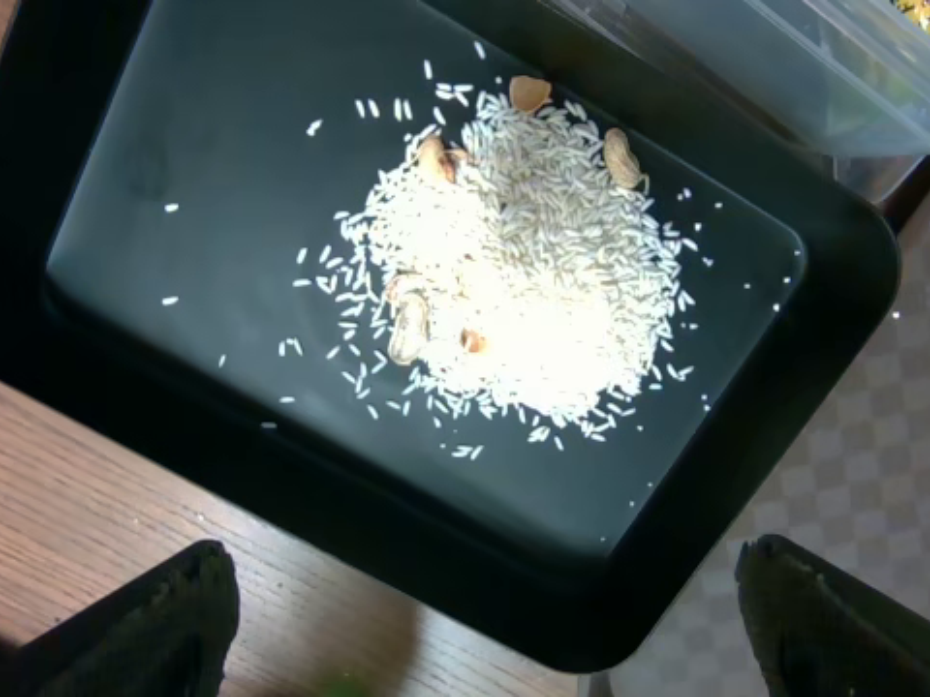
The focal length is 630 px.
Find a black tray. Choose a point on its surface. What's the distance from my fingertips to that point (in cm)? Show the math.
Where the fingertips would meet: pixel (477, 572), depth ~ 9.5 cm
Black tray: pixel (545, 541), depth ~ 25.6 cm
Ahead = object depth - fingertip depth = 25.6 - 9.5 = 16.1 cm
Right of the fingertips ~ 2.6 cm
Down from the fingertips ~ 4.4 cm
Straight-line distance = sqrt(ahead**2 + right**2 + down**2) = sqrt(16.1**2 + 2.6**2 + 4.4**2) = 16.9 cm
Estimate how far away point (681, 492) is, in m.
0.241
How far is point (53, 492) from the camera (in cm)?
25.7
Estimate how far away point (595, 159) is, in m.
0.220
